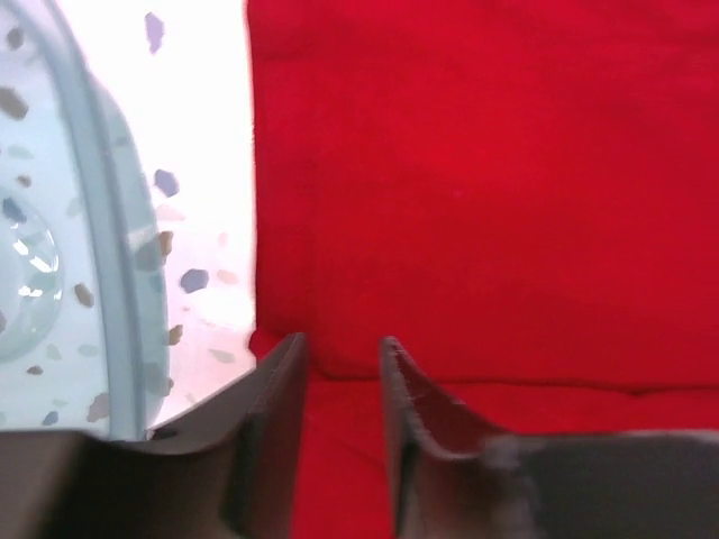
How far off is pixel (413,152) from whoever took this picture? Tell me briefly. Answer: Its depth is about 0.204 meters.
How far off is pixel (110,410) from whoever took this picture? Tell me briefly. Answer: Its depth is about 0.232 meters.
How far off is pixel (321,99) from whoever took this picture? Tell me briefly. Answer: Its depth is about 0.208 meters.
